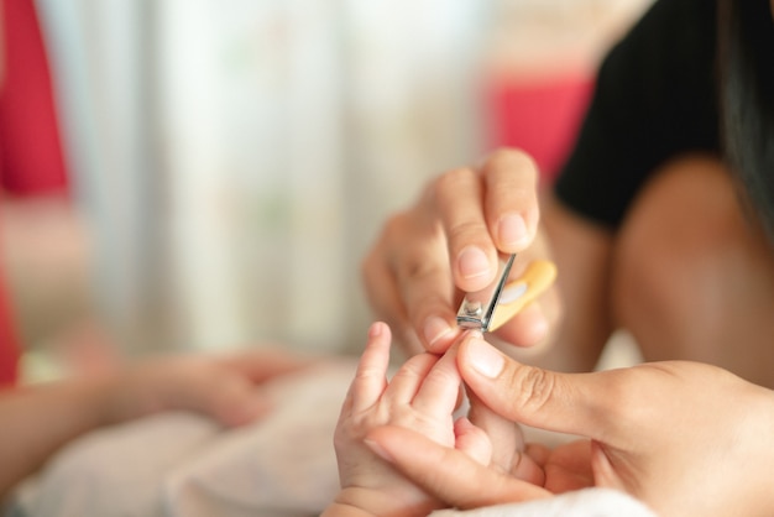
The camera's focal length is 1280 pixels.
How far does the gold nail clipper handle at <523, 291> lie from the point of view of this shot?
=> I'd say 48.3 centimetres.
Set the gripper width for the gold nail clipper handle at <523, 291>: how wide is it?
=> Maybe 1.0 centimetres.
